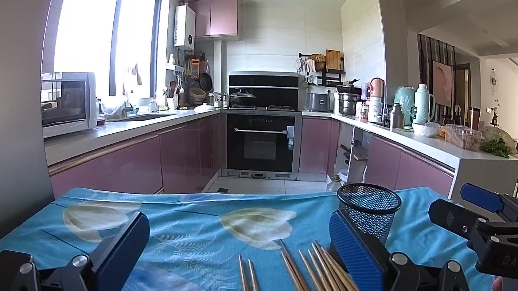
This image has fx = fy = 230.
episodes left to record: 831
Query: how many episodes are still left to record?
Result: 831 episodes
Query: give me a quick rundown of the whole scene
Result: A kitchen with glossy pinkish-purple cabinets and pale countertops sits behind a table with a patterned cloth. Several thin wooden sticks lie at the near edge of the table, with black and blue gripper parts around them. Bottles and other kitchen items crowd the counter on the right.
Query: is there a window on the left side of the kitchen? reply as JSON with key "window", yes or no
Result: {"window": "yes"}
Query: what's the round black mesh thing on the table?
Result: a wire mesh cup
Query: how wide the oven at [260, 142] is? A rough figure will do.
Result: 3 ft
